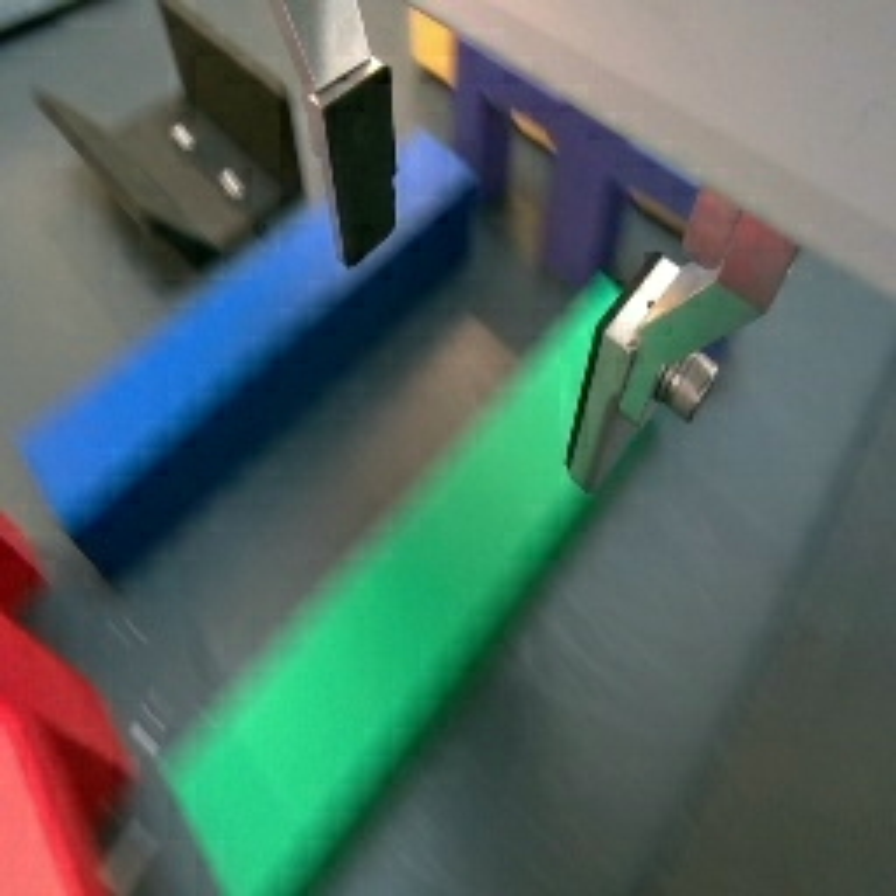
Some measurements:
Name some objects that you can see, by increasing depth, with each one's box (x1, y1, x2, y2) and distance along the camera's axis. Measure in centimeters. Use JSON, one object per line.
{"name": "green rectangular block", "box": [164, 280, 616, 896], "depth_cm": 14.2}
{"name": "red plastic block", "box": [0, 616, 133, 826], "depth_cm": 14.3}
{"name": "blue rectangular block", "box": [18, 133, 476, 574], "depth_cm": 18.7}
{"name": "purple plastic block", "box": [455, 42, 696, 287], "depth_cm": 22.9}
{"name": "black metal bracket", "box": [38, 0, 301, 262], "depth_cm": 31.0}

